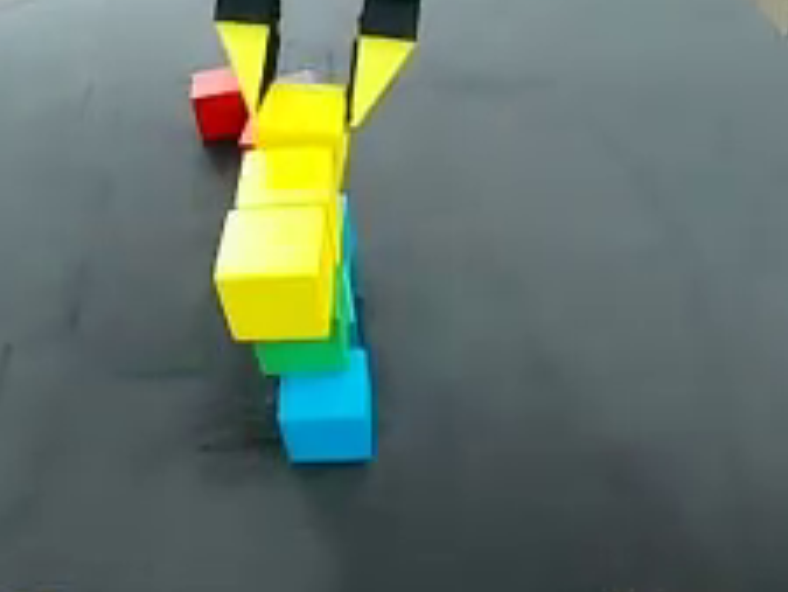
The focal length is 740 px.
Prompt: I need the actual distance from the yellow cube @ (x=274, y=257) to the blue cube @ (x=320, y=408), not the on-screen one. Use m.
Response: 0.061 m

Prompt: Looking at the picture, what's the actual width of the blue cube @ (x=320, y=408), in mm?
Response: 31 mm

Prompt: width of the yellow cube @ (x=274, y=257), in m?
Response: 0.034 m

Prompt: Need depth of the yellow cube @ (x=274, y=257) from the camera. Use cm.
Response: 21.1 cm

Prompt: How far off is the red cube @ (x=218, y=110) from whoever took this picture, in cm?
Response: 38.9 cm

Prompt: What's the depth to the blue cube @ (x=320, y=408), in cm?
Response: 24.8 cm

